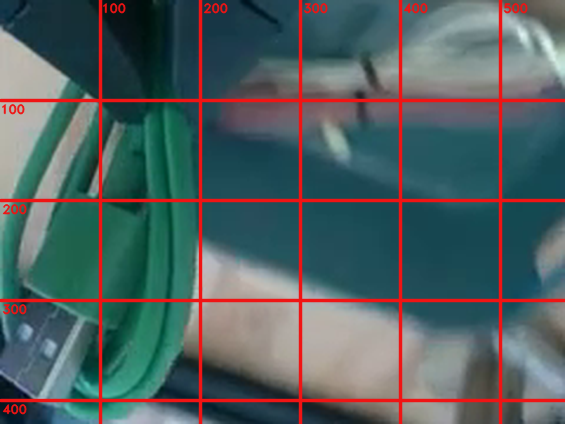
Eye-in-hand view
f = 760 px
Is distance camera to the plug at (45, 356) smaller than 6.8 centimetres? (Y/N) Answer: N
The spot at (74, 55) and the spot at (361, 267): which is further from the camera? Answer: the spot at (361, 267)
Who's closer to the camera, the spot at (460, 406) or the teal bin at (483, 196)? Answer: the teal bin at (483, 196)
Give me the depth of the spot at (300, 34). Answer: 36.0 centimetres
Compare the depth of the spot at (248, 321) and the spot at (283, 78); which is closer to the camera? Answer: the spot at (283, 78)
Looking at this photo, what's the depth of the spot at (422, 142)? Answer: 39.9 centimetres
